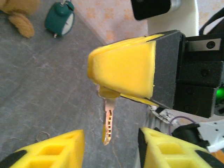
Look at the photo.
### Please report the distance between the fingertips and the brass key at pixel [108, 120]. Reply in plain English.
Straight-line range from the fingertips to the brass key at pixel [108, 120]: 0.4 in.

